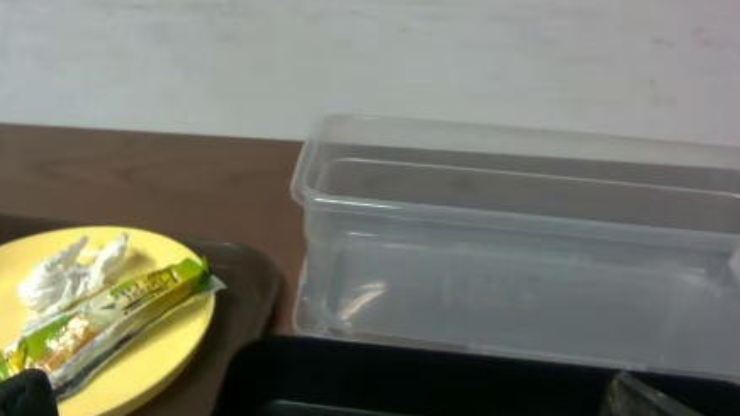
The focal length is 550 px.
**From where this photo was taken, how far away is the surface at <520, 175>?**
41.6 cm.

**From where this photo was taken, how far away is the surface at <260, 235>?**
44.9 cm.

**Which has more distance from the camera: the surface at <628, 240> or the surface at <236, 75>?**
The surface at <236, 75>.

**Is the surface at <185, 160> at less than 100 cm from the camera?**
Yes.

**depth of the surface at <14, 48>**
56.9 cm.

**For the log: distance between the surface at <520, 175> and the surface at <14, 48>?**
54.2 cm.

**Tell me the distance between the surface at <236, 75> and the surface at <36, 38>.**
22.1 cm.

